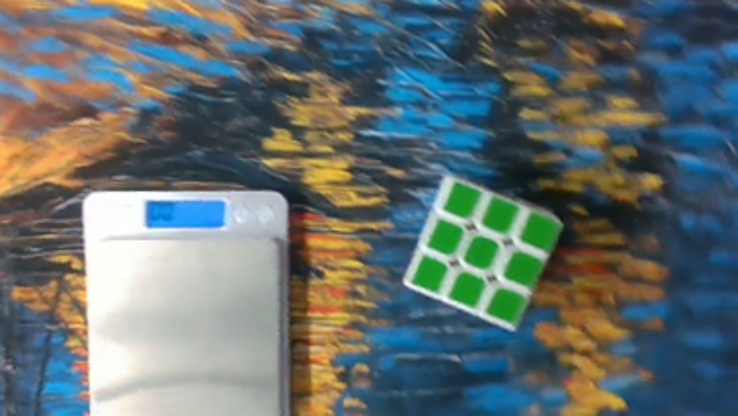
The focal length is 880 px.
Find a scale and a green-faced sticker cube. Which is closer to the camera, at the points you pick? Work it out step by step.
Scale: at (188, 249), depth: about 44.7 cm
Green-faced sticker cube: at (487, 241), depth: about 39.9 cm
Compare the depths: 39.9 < 44.7
Closer: green-faced sticker cube
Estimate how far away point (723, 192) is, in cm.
43.6
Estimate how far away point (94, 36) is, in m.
0.448
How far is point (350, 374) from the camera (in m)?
0.461
